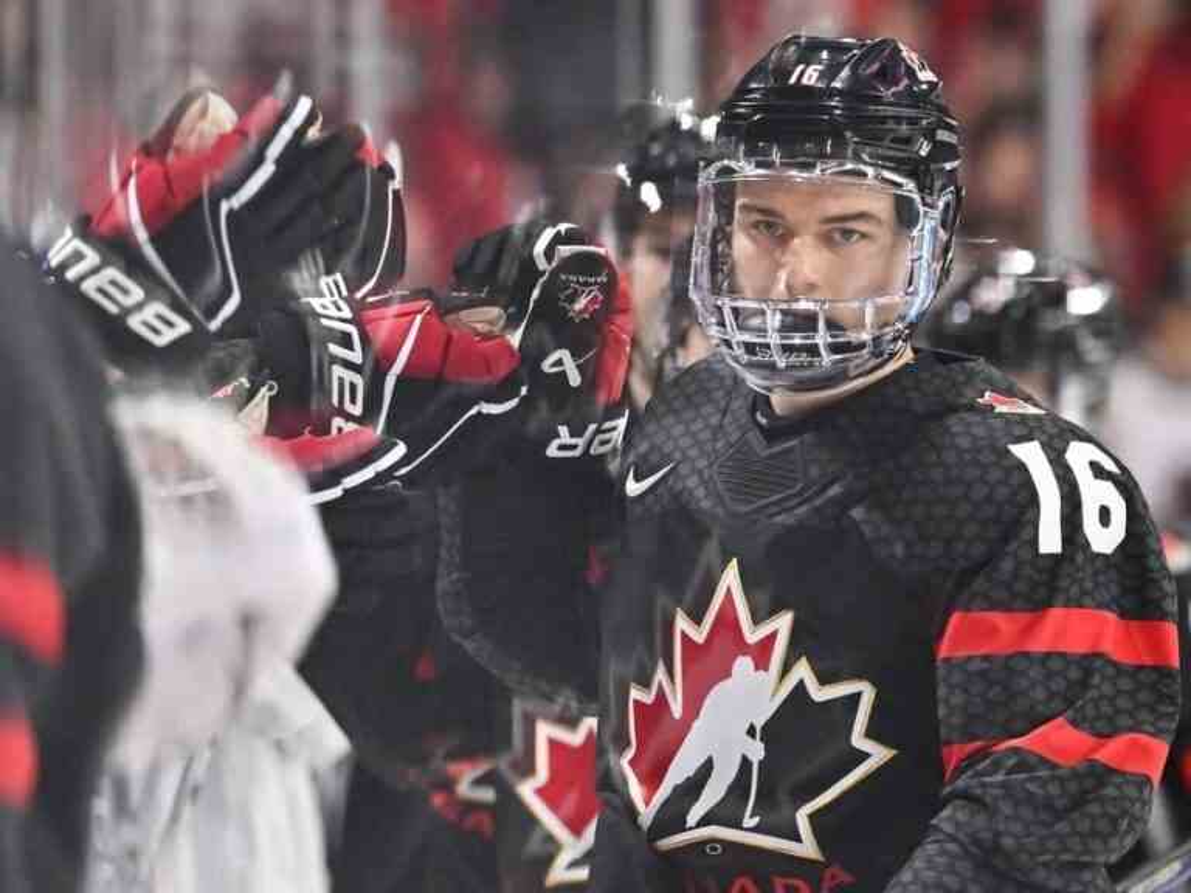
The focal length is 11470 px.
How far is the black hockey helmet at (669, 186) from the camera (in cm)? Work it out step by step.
Edges: (659, 104), (622, 252)
True size ≈ 12.7 cm
Apparent size = sqrt((659 - 622)^2 + (252 - 104)^2) = 153 px
Depth = focal length * true size / apparent size = 11470 * 12.7 / 153 = 952.1 cm
